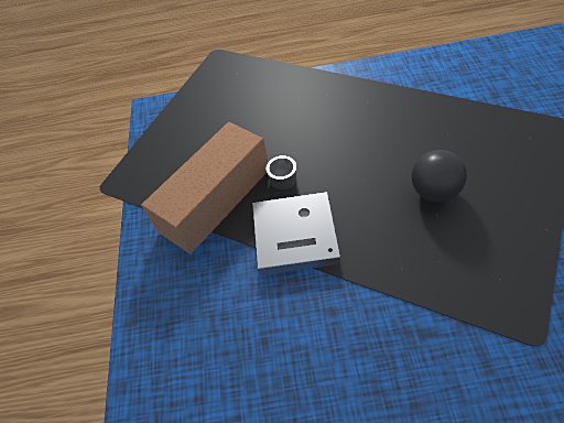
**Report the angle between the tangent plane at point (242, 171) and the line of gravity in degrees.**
0

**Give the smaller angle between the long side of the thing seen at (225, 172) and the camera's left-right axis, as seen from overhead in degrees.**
53

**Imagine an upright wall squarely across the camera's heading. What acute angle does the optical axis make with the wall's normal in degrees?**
55

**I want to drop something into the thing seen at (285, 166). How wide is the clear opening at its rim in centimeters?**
2.9

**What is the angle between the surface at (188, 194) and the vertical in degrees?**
90

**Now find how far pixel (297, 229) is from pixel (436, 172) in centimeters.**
15.6

